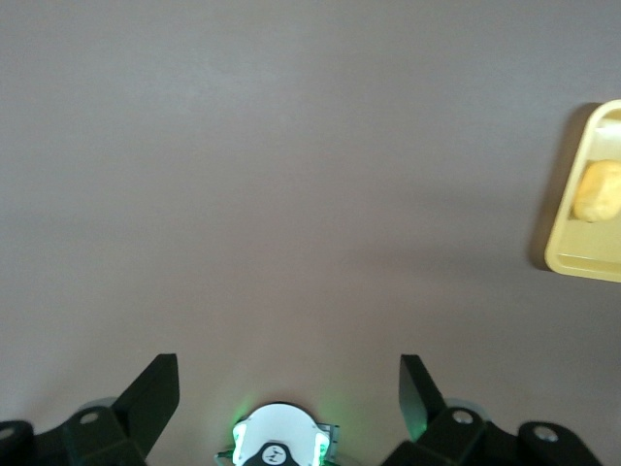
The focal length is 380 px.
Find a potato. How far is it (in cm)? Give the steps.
Pixel: (599, 190)
Opposite edges: (596, 161), (596, 221)
Size in the image = 221 - 161 = 60 px
Actual size: about 9.0 cm
Depth = focal length * actual size / size in the image = 380 * 9.0 / 60 = 57.0 cm
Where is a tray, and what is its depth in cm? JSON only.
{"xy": [581, 265], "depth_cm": 60.0}
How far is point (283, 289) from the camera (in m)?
0.665
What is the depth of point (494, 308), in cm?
64.2
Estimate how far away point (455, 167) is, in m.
0.584
